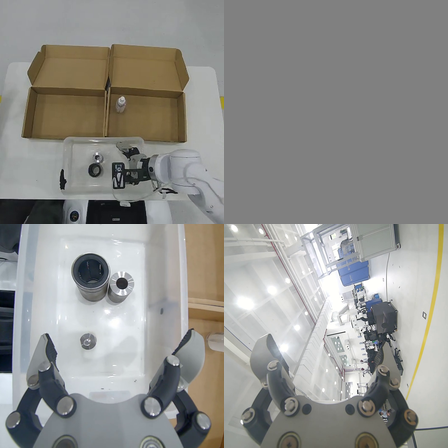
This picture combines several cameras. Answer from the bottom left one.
**Question:** How wide is the small plug @ column 88, row 342, for grasping purposes? (in mm) Format: JSON
**Answer:** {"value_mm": 23}

**Question:** what depth is the black bearing @ column 91, row 275 at
(in mm) Format: JSON
**Answer:** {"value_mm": 191}

